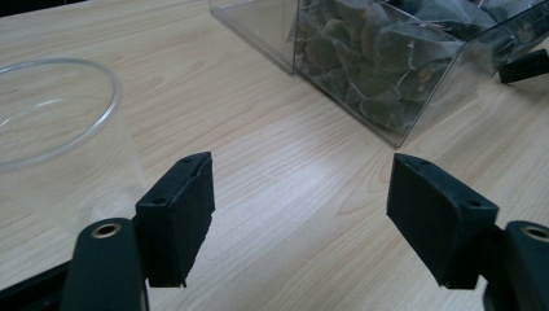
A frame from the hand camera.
(1) Can you tell how far the spot at pixel (224, 228) is from the camera (cm)? Answer in JSON.
Solution: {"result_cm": 18.5}
(2) How much is the distance from the spot at pixel (224, 228) to the spot at pixel (108, 17) (cm)? Answer in JSON.
Solution: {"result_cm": 35.1}
(3) Which one's nearer, the spot at pixel (108, 17) or the spot at pixel (447, 183)? Answer in JSON.
Solution: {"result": "spot at pixel (447, 183)"}
(4) Which is nearest the camera out of the spot at pixel (381, 139) and the spot at pixel (509, 65)? Answer in JSON.
Solution: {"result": "spot at pixel (381, 139)"}
